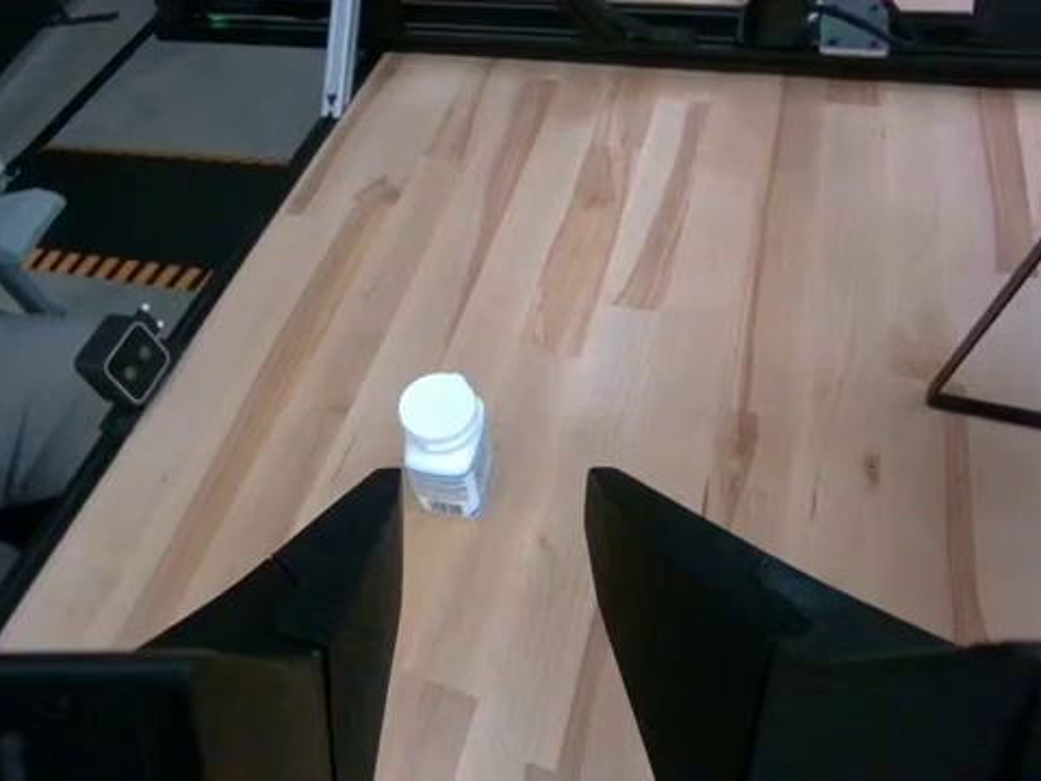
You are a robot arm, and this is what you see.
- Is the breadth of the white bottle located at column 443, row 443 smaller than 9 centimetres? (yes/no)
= yes
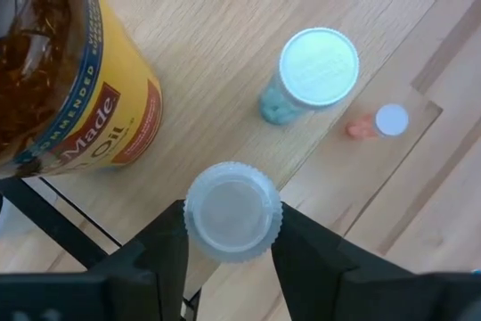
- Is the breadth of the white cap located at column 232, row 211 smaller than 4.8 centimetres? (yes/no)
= yes
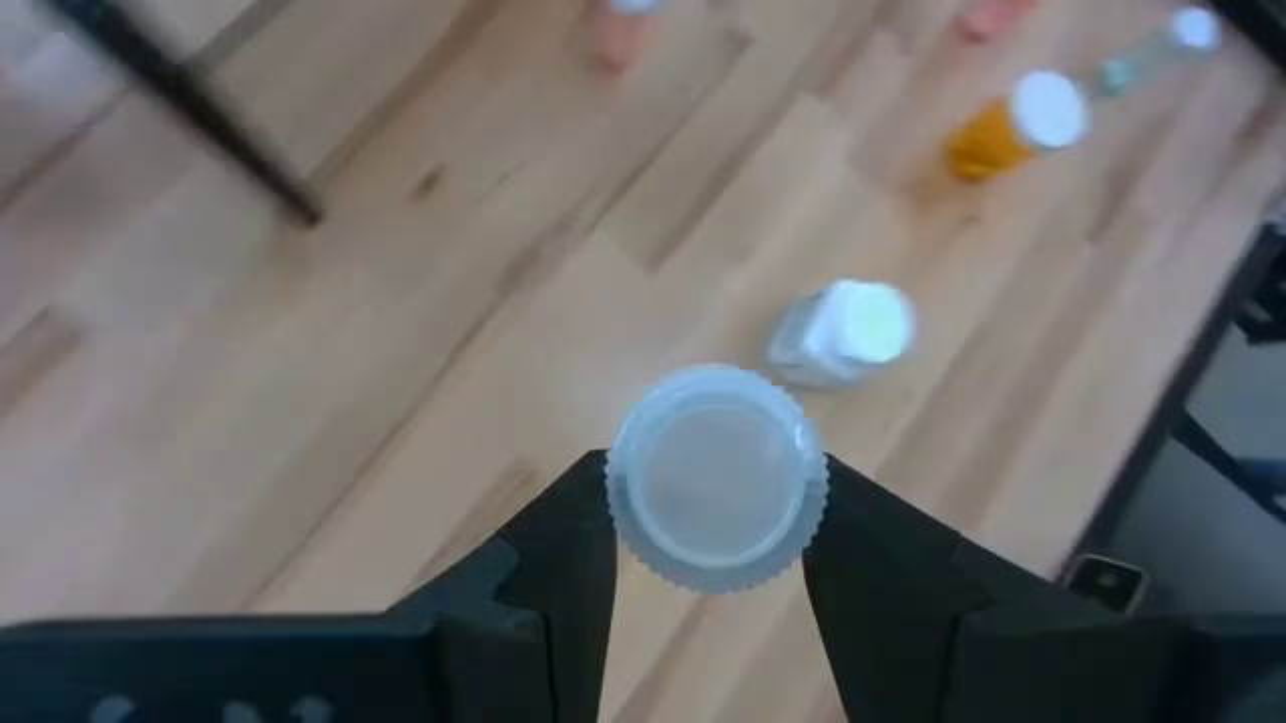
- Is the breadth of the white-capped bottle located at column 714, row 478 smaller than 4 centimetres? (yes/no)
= yes
